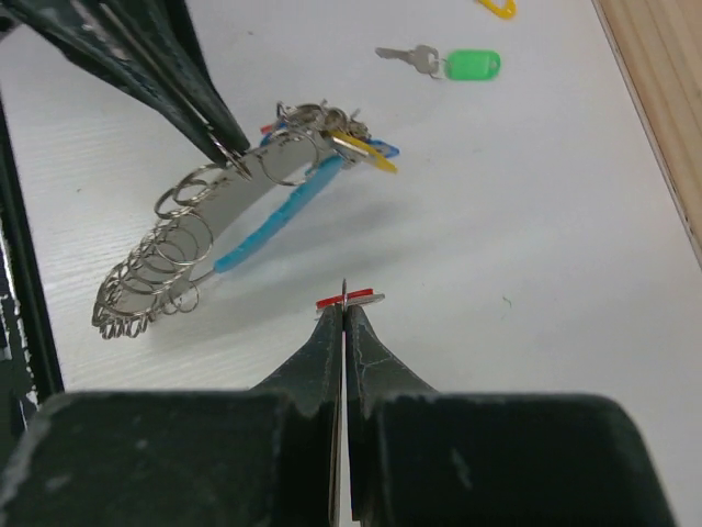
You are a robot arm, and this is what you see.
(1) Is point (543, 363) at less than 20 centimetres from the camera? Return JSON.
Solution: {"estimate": false}
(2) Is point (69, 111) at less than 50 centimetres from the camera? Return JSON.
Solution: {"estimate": true}
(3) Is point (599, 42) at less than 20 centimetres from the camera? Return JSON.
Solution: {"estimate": false}
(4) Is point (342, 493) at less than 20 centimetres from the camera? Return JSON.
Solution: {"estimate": true}
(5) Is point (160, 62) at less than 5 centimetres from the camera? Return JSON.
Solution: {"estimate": false}
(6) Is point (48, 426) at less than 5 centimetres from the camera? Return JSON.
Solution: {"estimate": true}
